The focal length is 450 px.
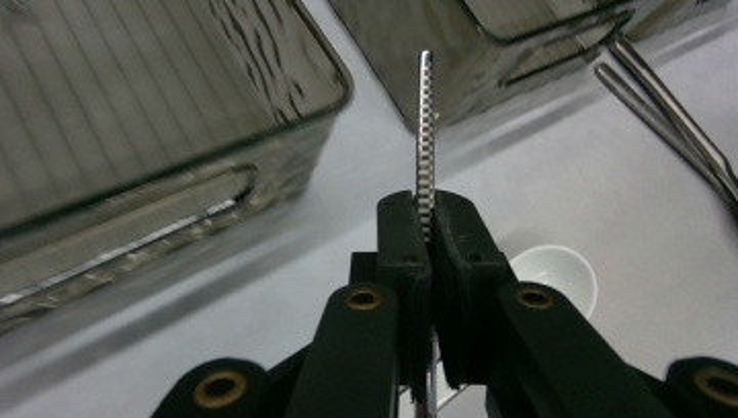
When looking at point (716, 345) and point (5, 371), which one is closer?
point (5, 371)

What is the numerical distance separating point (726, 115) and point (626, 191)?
5.14 inches

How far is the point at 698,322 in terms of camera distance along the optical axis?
23.7cm

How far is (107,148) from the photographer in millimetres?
183

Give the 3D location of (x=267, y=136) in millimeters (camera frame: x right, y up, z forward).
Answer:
(-28, 20, 123)

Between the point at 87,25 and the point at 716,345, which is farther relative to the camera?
the point at 716,345

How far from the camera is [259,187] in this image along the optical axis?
0.523ft

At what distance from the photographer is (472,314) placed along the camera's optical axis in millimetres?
74

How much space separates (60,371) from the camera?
0.509ft

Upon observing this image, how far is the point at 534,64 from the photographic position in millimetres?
223

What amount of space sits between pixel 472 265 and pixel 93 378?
14.9 cm

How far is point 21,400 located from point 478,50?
0.648ft

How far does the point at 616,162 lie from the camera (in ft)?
0.858

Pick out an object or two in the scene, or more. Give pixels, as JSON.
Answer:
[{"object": "chopstick", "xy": [423, 126]}]

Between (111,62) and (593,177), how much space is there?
0.253 metres

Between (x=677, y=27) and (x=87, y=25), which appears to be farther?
(x=677, y=27)

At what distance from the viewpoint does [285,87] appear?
17.7 cm

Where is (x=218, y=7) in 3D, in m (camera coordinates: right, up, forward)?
(-0.069, 0.092, 0.203)
